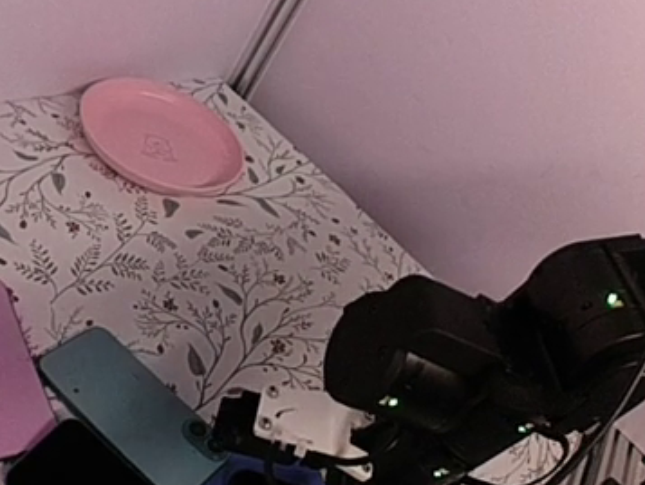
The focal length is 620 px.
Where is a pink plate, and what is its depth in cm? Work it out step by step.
Position in the image: (147, 127)
Endpoints: (82, 98), (237, 176)
Size in the image = sqrt((237 - 82)^2 + (176 - 98)^2) = 174 px
Physical size: about 19.5 cm
Depth = focal length * physical size / size in the image = 620 * 19.5 / 174 = 69.5 cm
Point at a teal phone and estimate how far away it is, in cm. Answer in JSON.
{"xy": [98, 377], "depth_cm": 41.9}
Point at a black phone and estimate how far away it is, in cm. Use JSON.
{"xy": [69, 476], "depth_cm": 34.9}
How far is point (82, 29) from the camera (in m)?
0.609
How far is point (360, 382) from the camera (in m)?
0.273
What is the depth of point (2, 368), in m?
0.383
